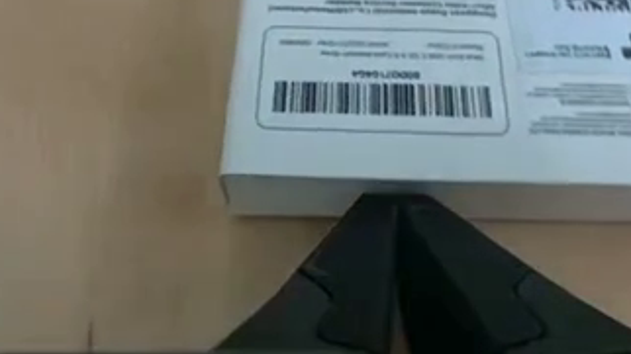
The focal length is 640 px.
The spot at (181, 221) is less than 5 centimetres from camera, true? No
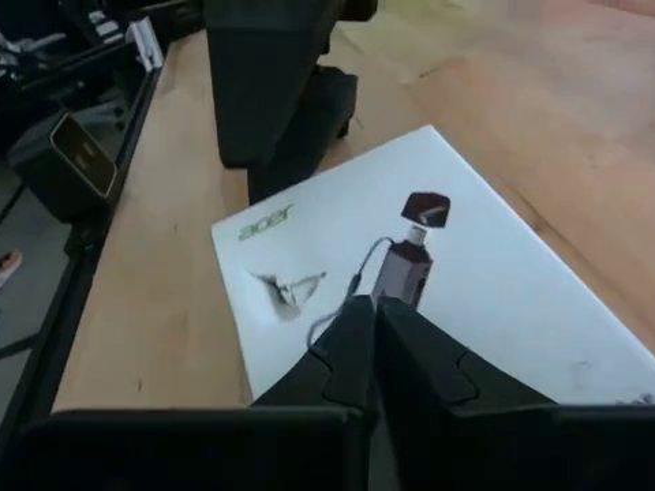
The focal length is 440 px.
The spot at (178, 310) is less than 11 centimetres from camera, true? No
